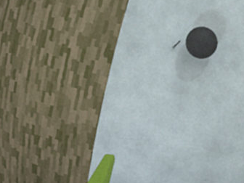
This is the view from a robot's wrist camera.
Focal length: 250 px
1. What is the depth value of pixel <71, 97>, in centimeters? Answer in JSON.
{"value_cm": 156.3}
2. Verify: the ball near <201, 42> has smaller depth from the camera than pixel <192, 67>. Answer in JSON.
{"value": true}
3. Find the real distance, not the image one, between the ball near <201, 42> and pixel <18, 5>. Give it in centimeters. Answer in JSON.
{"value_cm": 154.4}
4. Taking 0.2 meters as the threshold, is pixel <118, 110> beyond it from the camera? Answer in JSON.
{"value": true}
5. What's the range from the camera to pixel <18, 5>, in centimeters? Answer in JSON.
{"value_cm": 156.3}
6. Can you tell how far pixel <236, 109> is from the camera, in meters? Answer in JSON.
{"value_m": 0.438}
